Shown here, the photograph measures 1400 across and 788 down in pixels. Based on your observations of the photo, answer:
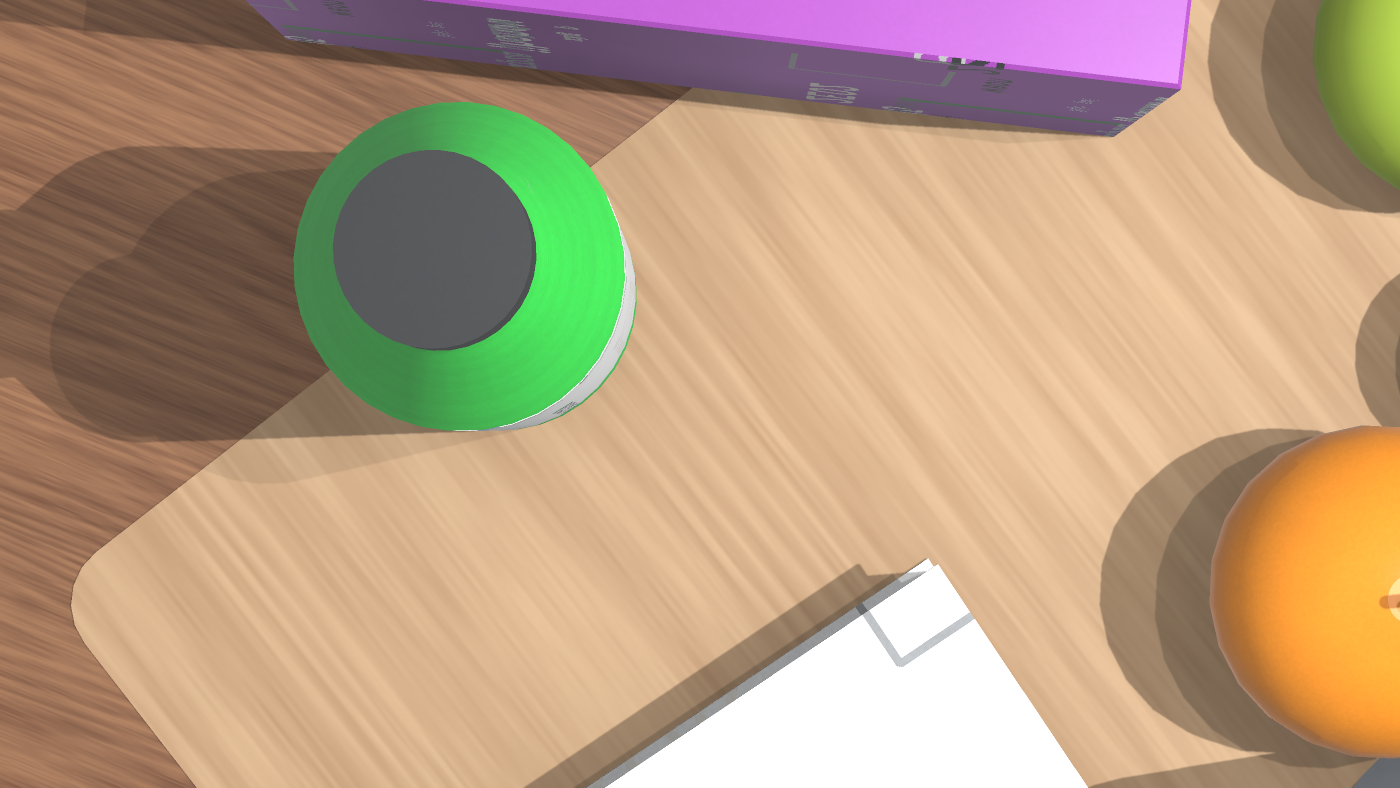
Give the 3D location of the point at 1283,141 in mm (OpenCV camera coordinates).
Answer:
(118, -51, 629)

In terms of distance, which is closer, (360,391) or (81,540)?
(360,391)

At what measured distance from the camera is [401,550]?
62.8 centimetres

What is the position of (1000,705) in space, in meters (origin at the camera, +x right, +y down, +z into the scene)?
(0.058, 0.060, 0.601)

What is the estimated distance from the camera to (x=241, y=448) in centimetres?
62.9

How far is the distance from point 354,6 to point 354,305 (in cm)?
11.0

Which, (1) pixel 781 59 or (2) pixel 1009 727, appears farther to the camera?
(2) pixel 1009 727

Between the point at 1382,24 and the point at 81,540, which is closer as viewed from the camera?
the point at 1382,24

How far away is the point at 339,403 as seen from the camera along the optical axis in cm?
62.9

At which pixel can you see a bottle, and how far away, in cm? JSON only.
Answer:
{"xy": [464, 270], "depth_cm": 46.7}

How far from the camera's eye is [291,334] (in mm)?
629

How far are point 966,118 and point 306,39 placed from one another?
0.134 metres

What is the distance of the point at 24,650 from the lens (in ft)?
2.063

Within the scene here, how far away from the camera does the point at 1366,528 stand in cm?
57.2

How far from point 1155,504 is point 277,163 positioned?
0.191 meters

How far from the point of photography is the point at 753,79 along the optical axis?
60.2 cm

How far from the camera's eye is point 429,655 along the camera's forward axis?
0.628 metres

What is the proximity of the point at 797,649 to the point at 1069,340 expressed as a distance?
0.083 metres
